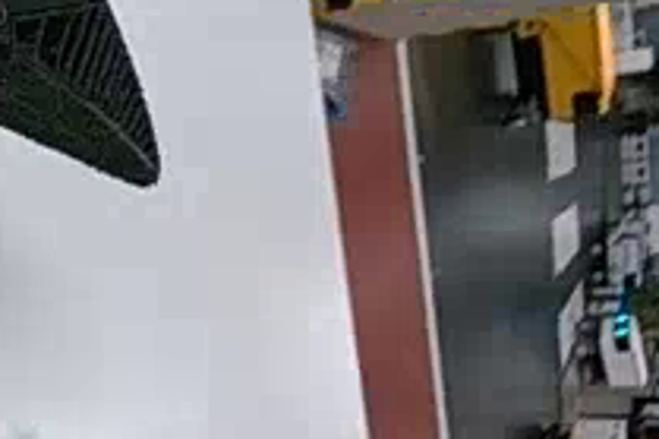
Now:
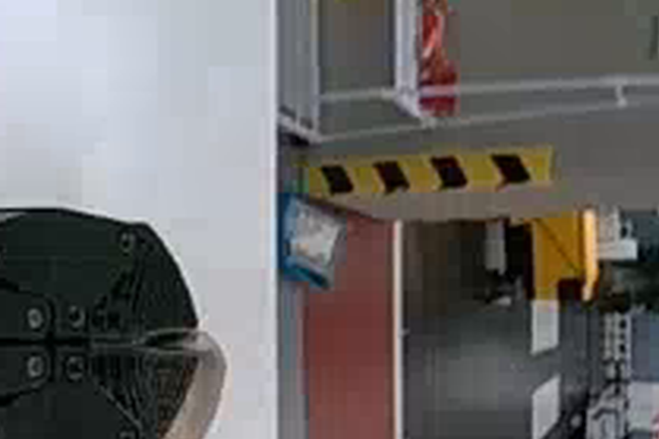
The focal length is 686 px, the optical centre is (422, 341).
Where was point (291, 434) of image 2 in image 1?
hidden
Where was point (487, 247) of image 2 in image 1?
[496, 69]
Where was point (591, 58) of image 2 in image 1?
out of view
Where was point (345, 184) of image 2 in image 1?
out of view
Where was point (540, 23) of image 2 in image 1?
out of view
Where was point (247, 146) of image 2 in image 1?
out of view
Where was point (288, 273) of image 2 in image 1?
hidden
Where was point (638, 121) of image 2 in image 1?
out of view
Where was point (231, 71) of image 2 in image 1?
out of view
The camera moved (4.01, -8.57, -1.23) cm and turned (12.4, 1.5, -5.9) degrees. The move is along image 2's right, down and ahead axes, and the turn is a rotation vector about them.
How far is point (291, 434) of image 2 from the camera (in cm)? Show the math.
Same point in image 1: hidden, so can't triangulate
Depth ≈ 221.0 cm
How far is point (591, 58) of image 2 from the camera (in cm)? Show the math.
Same point in image 1: out of view, so can't triangulate
Depth ≈ 189.7 cm
